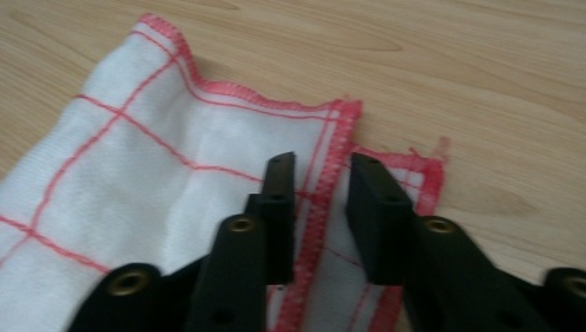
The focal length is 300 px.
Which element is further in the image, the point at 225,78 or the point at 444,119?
the point at 225,78

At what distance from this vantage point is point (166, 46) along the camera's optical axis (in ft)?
0.430

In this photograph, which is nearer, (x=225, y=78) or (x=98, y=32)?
(x=225, y=78)

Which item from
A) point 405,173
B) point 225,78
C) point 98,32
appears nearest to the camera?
point 405,173

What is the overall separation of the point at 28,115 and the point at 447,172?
0.198m

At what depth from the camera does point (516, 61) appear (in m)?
0.141

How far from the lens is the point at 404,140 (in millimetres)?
126

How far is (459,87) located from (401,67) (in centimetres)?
2.8

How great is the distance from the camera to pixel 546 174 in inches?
4.46

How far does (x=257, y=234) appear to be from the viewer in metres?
0.066

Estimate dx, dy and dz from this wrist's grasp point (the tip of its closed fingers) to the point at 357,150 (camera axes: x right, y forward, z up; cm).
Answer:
(1.4, -0.5, 1.2)

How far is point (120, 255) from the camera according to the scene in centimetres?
9.0

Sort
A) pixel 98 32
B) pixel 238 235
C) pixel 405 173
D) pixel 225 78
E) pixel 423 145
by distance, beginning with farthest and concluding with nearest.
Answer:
pixel 98 32, pixel 225 78, pixel 423 145, pixel 405 173, pixel 238 235

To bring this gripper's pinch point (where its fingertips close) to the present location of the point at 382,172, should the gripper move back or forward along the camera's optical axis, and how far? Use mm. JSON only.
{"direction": "back", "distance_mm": 27}

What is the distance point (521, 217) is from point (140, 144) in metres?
0.141

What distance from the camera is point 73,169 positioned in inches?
4.07

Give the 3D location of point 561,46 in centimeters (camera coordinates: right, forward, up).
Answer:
(13.0, 14.4, 5.7)

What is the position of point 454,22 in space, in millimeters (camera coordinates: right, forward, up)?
(86, 158, 76)

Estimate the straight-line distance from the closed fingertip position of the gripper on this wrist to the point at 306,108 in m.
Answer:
0.032

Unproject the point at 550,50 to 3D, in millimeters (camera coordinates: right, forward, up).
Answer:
(124, 143, 55)

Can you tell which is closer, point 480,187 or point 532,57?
point 480,187

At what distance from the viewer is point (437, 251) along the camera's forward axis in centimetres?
6.3

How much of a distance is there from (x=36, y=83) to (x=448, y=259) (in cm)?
20.8

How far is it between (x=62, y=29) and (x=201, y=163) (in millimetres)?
156

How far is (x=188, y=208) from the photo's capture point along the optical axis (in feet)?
0.322

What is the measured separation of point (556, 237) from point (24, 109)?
9.40 inches

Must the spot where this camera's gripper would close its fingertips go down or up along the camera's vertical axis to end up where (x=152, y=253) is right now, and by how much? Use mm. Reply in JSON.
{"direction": "down", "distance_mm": 20}
